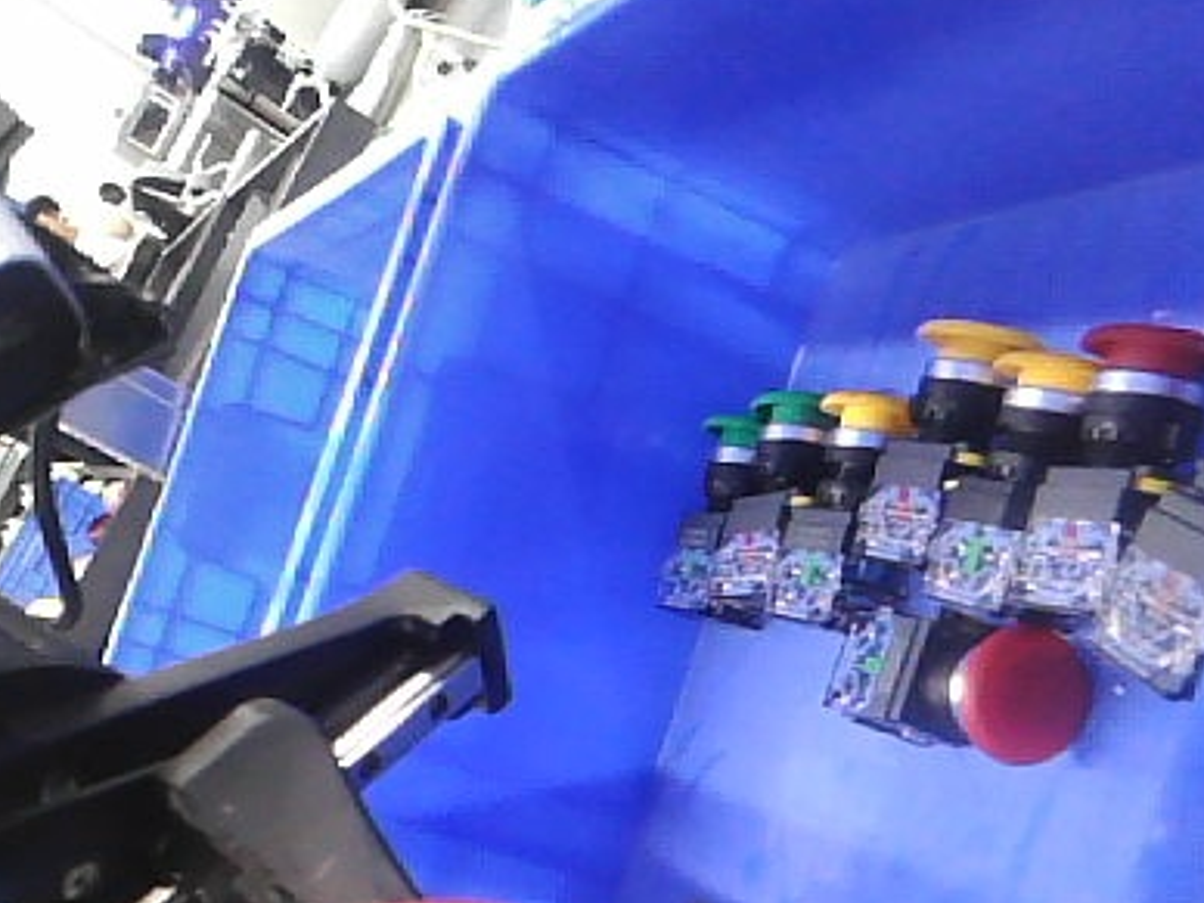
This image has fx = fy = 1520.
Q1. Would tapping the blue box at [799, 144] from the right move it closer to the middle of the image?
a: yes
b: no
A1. a

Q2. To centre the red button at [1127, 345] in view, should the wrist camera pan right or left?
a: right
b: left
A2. a

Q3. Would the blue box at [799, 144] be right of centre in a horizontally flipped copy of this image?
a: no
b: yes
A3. a

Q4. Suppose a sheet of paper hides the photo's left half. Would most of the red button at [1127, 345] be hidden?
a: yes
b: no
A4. b

